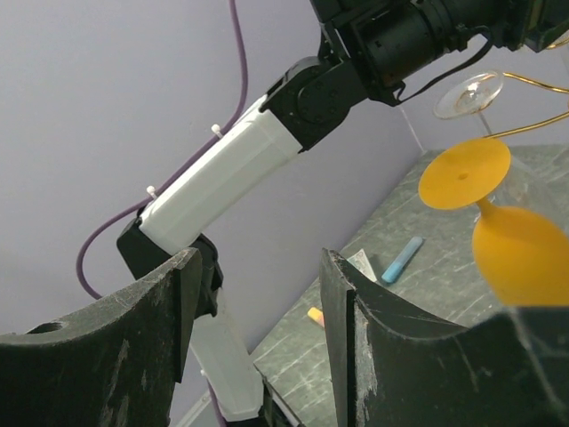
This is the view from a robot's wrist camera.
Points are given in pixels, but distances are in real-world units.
The direct distance between pixel (547,224) and pixel (101,48) works out to 29.2 inches.
From where the picture was taken, pixel (288,397) is about 27.8 inches away.
Pixel (547,224) sits 13.6 inches from the camera.
Pixel (101,48) is at a depth of 27.5 inches.
Pixel (118,80) and pixel (87,61) sit about 2.4 inches from each other.
